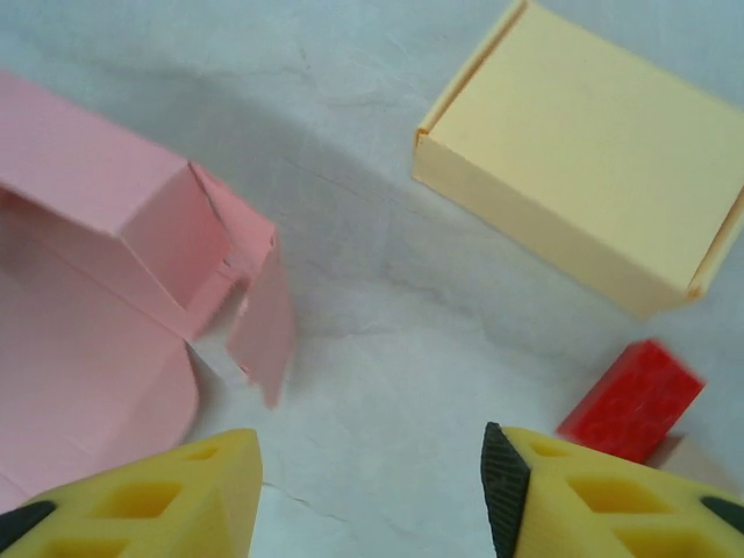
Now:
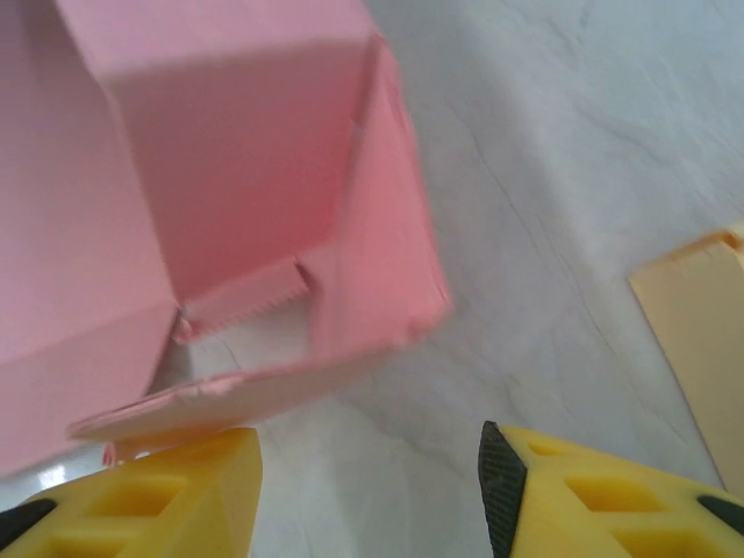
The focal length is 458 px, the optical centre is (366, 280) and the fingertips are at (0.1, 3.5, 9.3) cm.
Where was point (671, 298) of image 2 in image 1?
[431, 172]
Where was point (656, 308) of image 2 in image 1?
[432, 182]
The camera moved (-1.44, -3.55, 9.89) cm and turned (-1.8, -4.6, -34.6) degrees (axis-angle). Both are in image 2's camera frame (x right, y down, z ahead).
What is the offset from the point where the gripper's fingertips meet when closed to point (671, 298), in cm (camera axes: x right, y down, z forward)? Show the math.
Match in image 1: (431, 172)
Lens distortion: small
With the camera's turn undone = (431, 172) rotated by (1.8, 4.6, 34.6) degrees = (523, 224)
Disparity in x = 523 - 671 = -148 px
Pixels from centre = 523 - 366 = 157 px
Depth = (focal length · move right - pixels from centre · move ahead) / disparity = (458 · (-1.44) - 157 · 9.89) / (-148) = (-659.52 - 1552.73) / (-148) = -2212.25 / (-148) = 14.9 cm
Right of the camera = (x - centre x) · depth / focal length = (671 - 366) · 14.9 / 458 = 9.9 cm
Down from the camera = (y - centre y) · depth / focal length = (298 - 280) · 14.9 / 458 = 0.6 cm
Offset = (right, down, depth) - fingertips = (9.9, 0.6, 14.9) - (0.1, 3.5, 9.3) = (9.8, -2.9, 5.6) cm
Between the fingers? no
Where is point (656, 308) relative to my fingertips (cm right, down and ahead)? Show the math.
Match in image 1: (432, 182)
Lens distortion: small
With the camera's turn undone = (432, 182) rotated by (1.8, 4.6, 34.6) degrees = (518, 233)
Disparity in x = 518 - 656 = -138 px
Pixels from centre = 518 - 366 = 152 px
Depth = (focal length · move right - pixels from centre · move ahead) / disparity = (458 · (-1.44) - 152 · 9.89) / (-138) = (-659.52 - 1503.28) / (-138) = -2162.8 / (-138) = 15.7 cm
Right of the camera = (x - centre x) · depth / focal length = (656 - 366) · 15.7 / 458 = 9.9 cm
Down from the camera = (y - centre y) · depth / focal length = (308 - 280) · 15.7 / 458 = 1.0 cm
Offset = (right, down, depth) - fingertips = (9.9, 1.0, 15.7) - (0.1, 3.5, 9.3) = (9.8, -2.5, 6.4) cm
Between the fingers? no
